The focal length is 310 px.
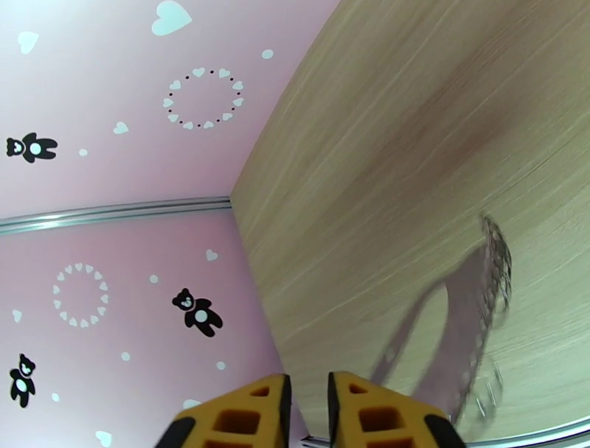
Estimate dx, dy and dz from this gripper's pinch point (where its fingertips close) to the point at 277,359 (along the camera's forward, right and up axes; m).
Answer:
(0.688, -0.080, -0.285)

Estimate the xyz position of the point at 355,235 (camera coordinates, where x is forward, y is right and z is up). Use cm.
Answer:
(47.1, 7.3, -0.3)

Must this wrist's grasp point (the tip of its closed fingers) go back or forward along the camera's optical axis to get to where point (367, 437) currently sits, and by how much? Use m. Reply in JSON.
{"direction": "back", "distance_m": 0.032}

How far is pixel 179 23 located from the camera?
1.258 feet

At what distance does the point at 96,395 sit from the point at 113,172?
0.55 meters

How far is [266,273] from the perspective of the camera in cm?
73.8

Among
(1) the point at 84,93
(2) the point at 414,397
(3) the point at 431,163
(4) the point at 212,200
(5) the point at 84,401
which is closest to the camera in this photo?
(3) the point at 431,163

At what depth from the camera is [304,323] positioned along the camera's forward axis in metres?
0.62

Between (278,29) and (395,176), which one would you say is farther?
(278,29)

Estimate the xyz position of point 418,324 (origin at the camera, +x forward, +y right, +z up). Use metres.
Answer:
(0.380, 0.147, -0.120)

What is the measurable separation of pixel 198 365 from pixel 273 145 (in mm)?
554

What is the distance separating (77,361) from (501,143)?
90.8cm

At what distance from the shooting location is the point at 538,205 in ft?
0.78

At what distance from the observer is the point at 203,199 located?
897mm

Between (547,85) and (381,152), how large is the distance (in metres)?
0.25

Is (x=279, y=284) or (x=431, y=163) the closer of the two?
(x=431, y=163)

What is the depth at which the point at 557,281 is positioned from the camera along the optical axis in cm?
22.2

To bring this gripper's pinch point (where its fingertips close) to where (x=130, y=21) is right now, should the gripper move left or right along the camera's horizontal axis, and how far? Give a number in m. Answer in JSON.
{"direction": "left", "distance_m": 0.286}

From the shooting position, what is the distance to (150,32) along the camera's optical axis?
0.38 meters

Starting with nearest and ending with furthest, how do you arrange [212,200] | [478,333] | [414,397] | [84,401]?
1. [478,333]
2. [414,397]
3. [84,401]
4. [212,200]

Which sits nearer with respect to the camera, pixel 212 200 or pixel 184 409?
pixel 184 409

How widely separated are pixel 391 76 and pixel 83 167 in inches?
27.14

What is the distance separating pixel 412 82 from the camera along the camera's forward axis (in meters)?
0.34

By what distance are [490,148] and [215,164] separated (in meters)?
0.66

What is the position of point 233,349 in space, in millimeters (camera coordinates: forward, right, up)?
(743, -188, -297)

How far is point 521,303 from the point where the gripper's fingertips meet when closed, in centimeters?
28.0

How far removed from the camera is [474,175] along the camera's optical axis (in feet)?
0.98
